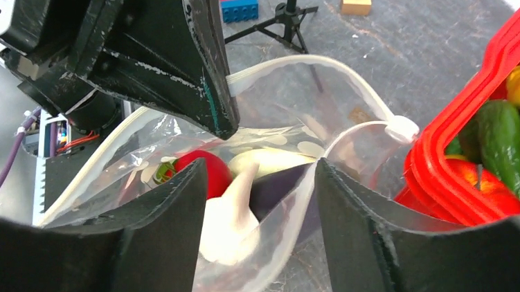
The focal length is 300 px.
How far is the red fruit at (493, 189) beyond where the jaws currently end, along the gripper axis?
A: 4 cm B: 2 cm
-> B: 2 cm
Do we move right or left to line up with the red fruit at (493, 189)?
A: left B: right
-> B: right
